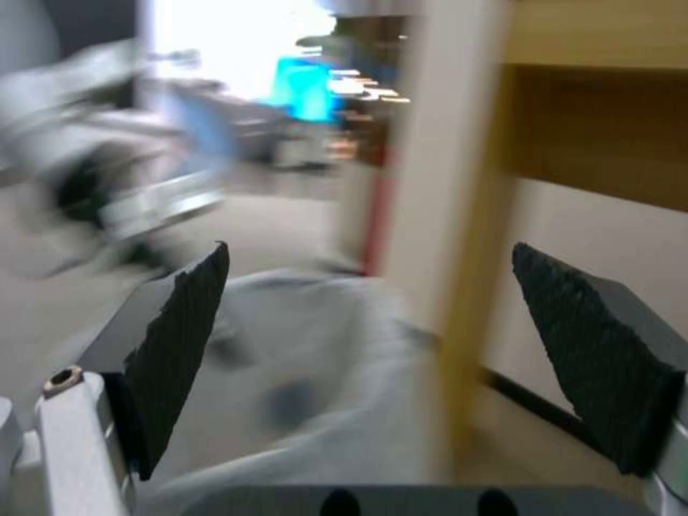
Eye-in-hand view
Operator: What distance is point column 214, row 271 from the camera at?
Robot: Roughly 4.4 inches from the viewpoint.
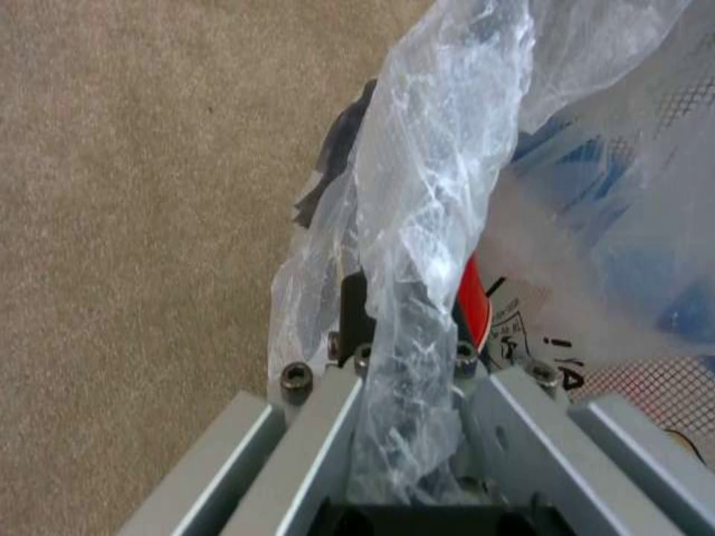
Operator: What distance is point column 351, row 76 from the camera at?
Robot: Roughly 22.6 inches from the viewpoint.
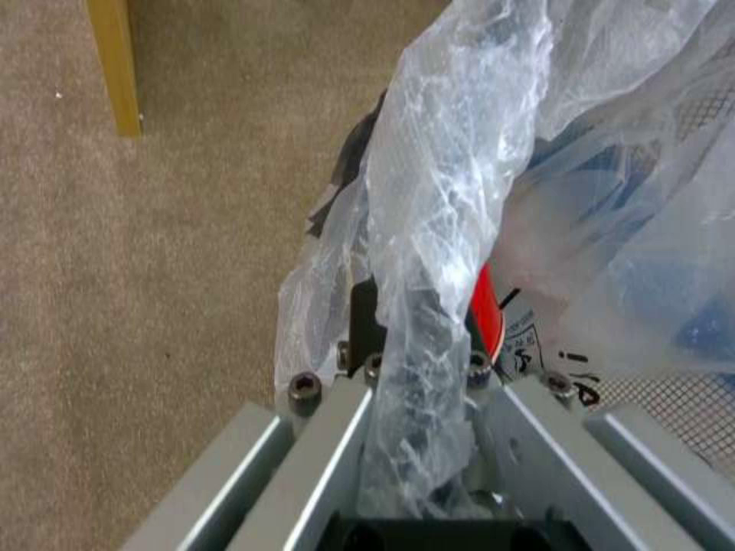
Operator: What distance is point column 71, row 140 from the camera at?
Robot: Roughly 17.5 inches from the viewpoint.
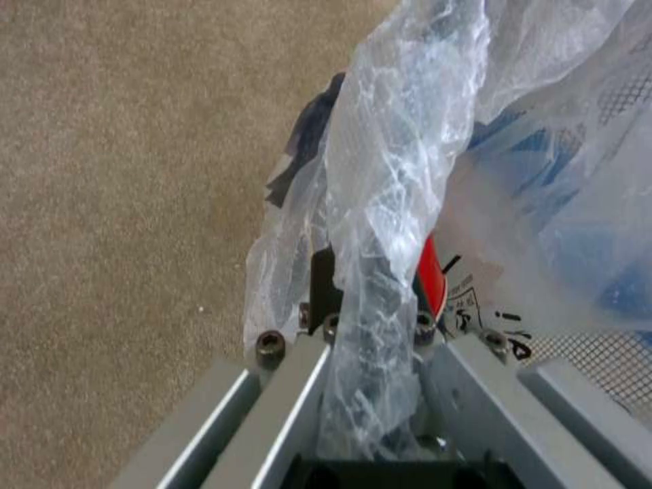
Operator: What distance is point column 43, row 263 from the camera at?
Robot: Roughly 13.7 inches from the viewpoint.
